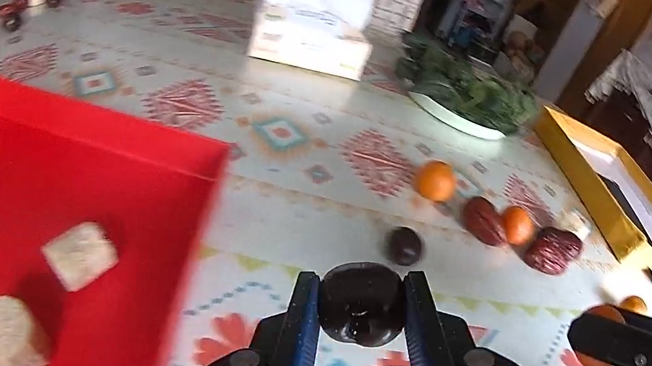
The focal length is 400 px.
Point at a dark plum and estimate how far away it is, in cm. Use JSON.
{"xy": [361, 307], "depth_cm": 10.9}
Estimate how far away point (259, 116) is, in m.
0.35
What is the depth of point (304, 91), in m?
0.42
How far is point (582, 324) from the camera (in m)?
0.15
